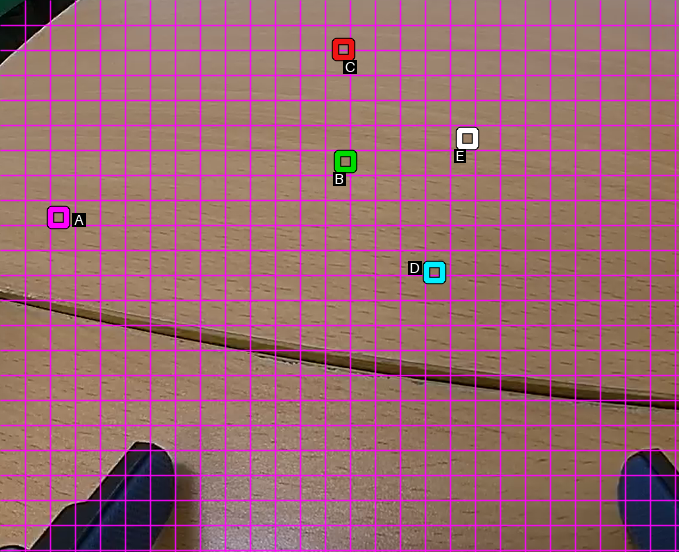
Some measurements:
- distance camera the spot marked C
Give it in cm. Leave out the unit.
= 22.7
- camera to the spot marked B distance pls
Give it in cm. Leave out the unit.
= 17.7
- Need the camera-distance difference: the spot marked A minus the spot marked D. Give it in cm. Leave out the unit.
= 2.9
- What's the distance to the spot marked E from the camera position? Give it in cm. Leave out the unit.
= 18.0
